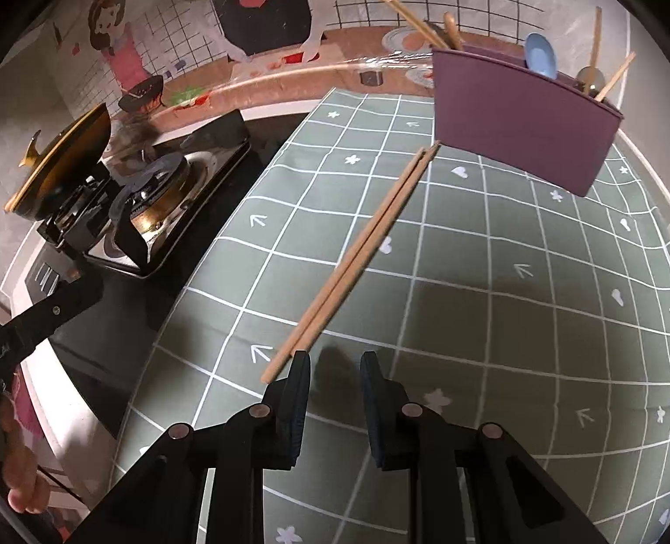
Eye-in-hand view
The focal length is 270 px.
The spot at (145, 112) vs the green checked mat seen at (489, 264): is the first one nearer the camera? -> no
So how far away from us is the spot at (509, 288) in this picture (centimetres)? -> about 14.4 centimetres
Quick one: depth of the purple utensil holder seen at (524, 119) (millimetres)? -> about 165 millimetres
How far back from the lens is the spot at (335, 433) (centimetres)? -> about 11.6 centimetres
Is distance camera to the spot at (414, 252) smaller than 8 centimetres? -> no
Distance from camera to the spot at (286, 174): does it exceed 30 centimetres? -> no
